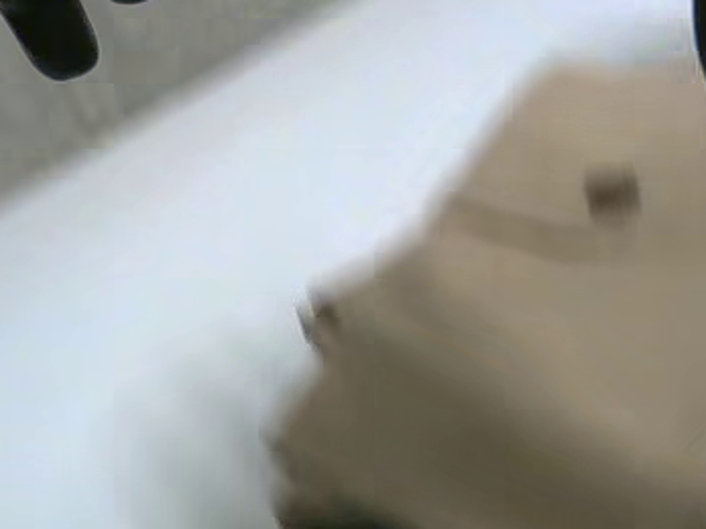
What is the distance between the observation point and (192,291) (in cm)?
41.6

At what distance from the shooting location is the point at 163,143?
24.69 inches

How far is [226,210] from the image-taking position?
483 millimetres

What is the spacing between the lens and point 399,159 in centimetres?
45.5

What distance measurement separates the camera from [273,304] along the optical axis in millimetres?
377

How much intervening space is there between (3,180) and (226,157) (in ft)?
0.715

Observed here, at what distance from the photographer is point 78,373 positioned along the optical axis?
15.38 inches

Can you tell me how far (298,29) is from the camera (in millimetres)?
746

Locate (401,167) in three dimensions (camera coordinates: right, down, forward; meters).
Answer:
(0.028, -0.054, 0.447)

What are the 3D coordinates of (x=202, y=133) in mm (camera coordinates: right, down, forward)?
(-114, -100, 609)

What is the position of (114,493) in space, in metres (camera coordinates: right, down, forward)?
(-0.091, 0.088, 0.309)

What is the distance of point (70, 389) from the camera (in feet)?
1.249

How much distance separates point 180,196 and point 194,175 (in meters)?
0.024

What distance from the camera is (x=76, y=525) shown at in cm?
30.2
